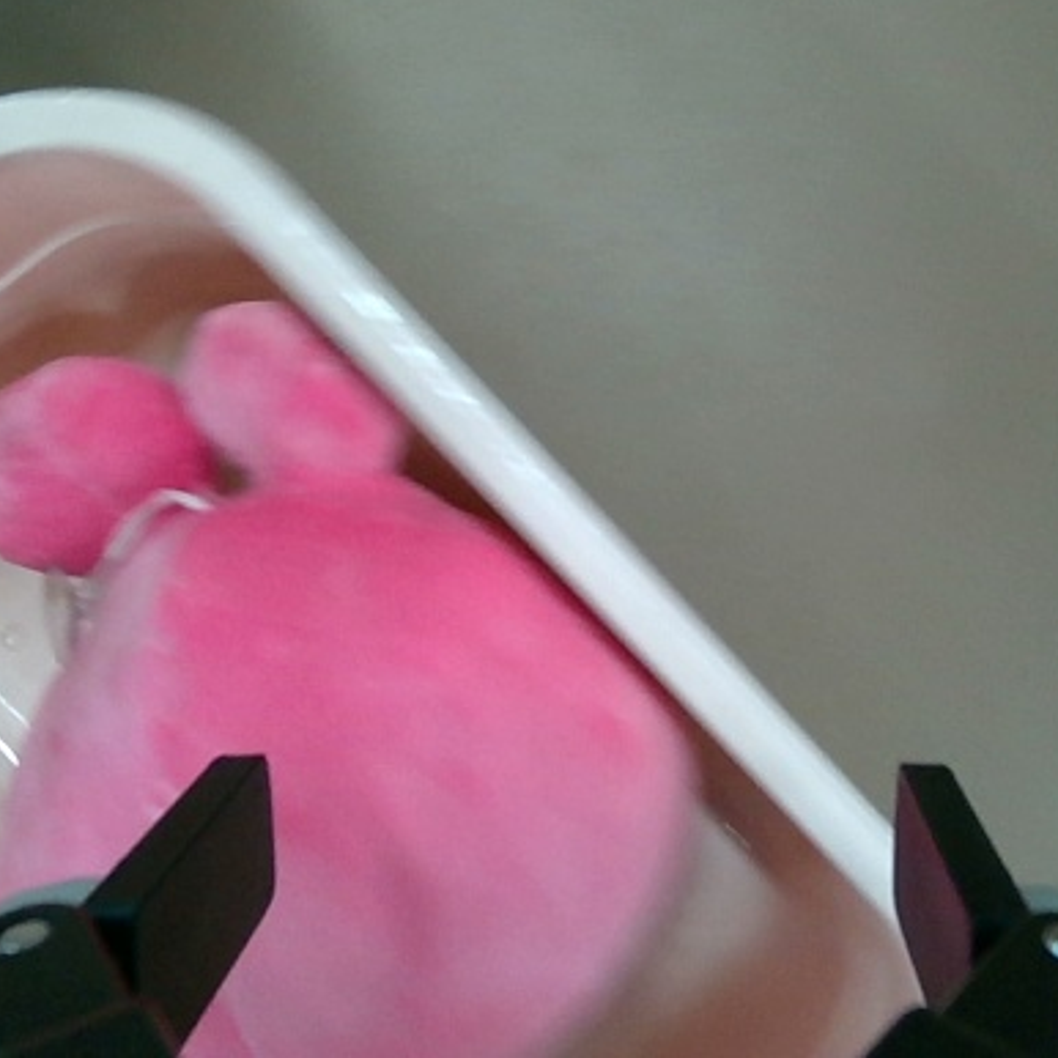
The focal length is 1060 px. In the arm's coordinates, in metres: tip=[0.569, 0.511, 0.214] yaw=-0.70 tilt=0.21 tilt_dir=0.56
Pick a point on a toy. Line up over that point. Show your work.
Toy: pixel (483, 777)
Where the gripper would land: (592, 698)
Error right in the picture ≈ -0.023 m
Error up in the picture ≈ -0.016 m
Picture right, in the arm's axes = (cos(yaw), sin(yaw)) = (cos(-0.70), sin(-0.70)) = (0.765, -0.644)
Picture up, in the arm's axes = (-sin(yaw), cos(yaw)) = (0.644, 0.765)
Move = error right * picture right + error up * picture up = -0.023 * (0.765, -0.644) + (-0.016) * (0.644, 0.765) = (-0.028, 0.003) m
New position = tip + move = (0.569, 0.511) + (-0.028, 0.003) = (0.541, 0.514) m
Length of the move = sqrt((-0.028)^2 + 0.003^2) = 0.028 m
Lined up before the move (within 0.02 m)? 0.028 >= 0.02, so no
